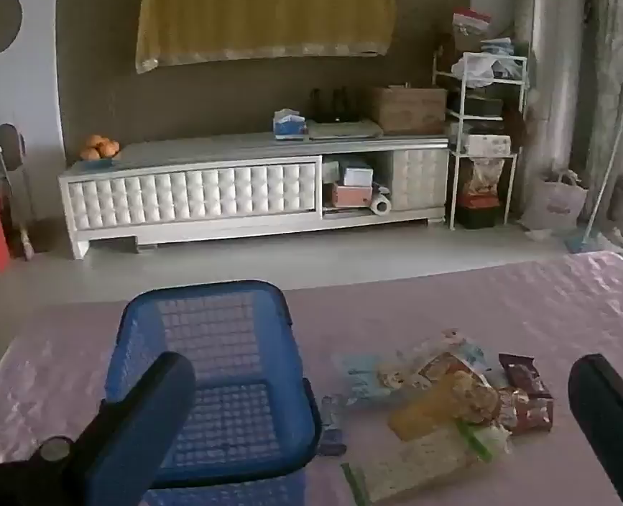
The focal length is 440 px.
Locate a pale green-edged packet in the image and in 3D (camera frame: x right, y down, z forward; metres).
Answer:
(416, 469), at (0.091, 0.204, 0.368)

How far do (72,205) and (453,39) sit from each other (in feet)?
5.848

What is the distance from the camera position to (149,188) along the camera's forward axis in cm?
167.3

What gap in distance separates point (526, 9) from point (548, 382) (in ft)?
6.066

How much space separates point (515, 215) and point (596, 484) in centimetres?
181.4

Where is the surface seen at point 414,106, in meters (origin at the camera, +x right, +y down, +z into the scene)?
(0.426, -0.618, 1.758)

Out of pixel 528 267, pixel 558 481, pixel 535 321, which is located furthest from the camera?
pixel 528 267

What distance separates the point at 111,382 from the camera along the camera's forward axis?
0.346m

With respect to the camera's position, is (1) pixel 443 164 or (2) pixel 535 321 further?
(1) pixel 443 164

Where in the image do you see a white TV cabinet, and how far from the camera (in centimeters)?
(258, 189), 175.7 centimeters

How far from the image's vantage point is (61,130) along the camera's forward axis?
179.6 centimetres

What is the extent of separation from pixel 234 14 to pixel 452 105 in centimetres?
102.1

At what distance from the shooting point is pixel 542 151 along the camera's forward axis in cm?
179.1

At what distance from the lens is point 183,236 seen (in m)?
1.778

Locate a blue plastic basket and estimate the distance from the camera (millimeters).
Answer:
(215, 405), 490 millimeters

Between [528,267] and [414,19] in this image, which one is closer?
[528,267]

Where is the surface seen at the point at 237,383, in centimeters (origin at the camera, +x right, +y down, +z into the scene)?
(-9.3, 15.9, 52.0)

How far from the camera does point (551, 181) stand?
1.782 metres

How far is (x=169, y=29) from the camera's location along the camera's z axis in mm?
1631

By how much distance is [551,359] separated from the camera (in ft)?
1.697
